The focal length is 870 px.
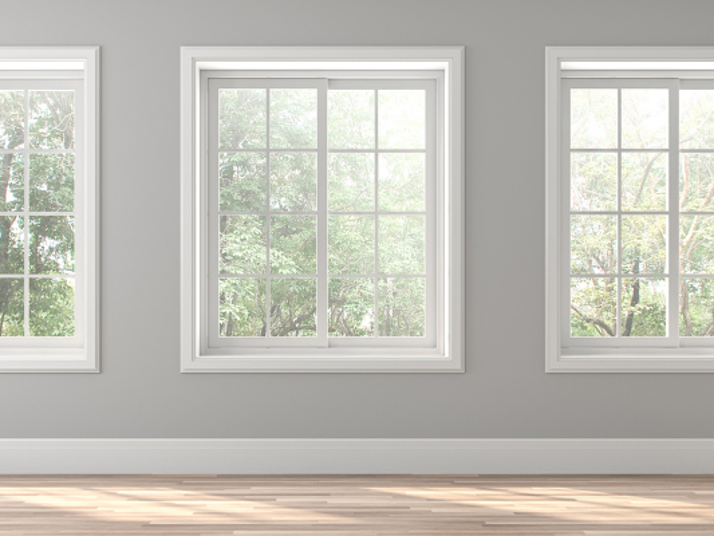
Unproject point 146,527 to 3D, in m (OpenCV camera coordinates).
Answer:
(-0.87, 1.07, 3.55)

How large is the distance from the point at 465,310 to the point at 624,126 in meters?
1.40

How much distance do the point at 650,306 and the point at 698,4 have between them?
166 cm

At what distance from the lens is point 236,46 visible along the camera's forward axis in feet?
15.2

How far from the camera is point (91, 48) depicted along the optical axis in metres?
4.61

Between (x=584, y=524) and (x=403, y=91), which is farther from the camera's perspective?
(x=403, y=91)

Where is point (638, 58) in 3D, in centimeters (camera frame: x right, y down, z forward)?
(151, -113, 473)

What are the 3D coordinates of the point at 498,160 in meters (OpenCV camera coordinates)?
(0.76, -0.58, 4.71)

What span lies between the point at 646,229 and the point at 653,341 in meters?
0.63

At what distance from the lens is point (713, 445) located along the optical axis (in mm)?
4750

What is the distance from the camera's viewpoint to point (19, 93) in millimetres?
4825

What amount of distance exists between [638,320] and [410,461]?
1.53 meters

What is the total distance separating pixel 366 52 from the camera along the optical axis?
4650 mm

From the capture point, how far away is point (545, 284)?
4.71 metres

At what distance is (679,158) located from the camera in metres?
4.96

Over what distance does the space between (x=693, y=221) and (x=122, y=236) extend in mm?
3187

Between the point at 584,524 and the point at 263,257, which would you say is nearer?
the point at 584,524

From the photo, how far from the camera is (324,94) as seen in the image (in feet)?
15.9

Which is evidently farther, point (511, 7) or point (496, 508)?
point (511, 7)

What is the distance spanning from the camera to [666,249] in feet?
16.3

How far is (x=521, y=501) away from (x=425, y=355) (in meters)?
1.01
